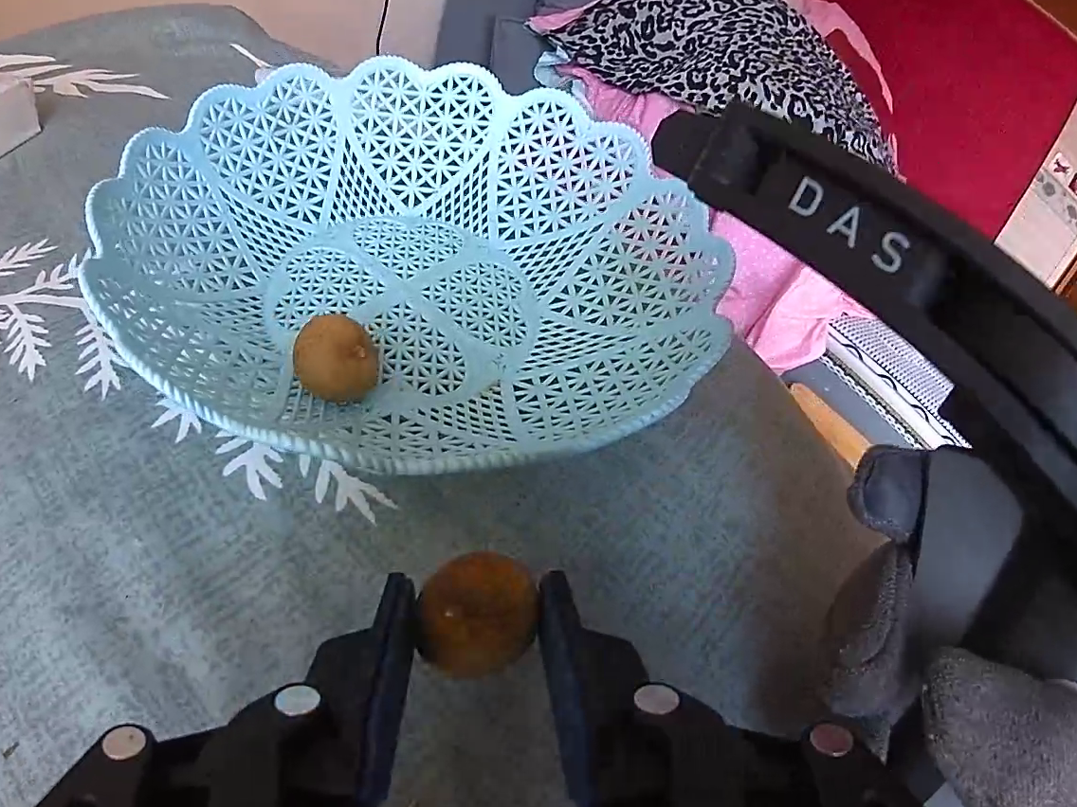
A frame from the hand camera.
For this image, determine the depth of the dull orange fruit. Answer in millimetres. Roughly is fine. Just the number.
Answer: 110
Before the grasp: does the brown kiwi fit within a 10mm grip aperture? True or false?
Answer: False.
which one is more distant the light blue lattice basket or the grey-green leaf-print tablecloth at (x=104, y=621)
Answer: light blue lattice basket
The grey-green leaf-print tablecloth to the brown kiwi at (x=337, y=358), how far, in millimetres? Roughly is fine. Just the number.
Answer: 102
